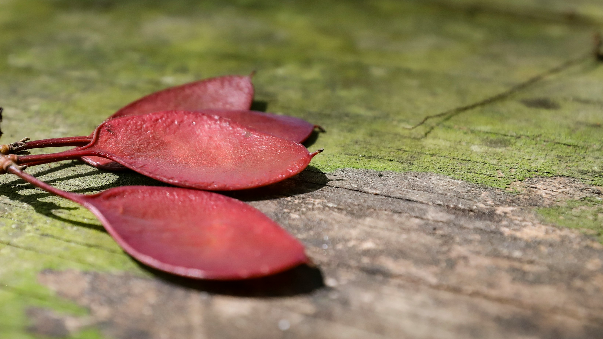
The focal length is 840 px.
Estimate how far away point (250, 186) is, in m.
0.134
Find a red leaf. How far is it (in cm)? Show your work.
Position in the image: (192, 149)
Edge pixels: (20, 157), (313, 157)
Apparent size = 313 - 20 = 293 px
Actual size ≈ 4.9 cm
Depth = focal length * actual size / apparent size = 840 * 4.9 / 293 = 14.0 cm
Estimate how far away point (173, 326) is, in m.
0.108
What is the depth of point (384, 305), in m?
0.111
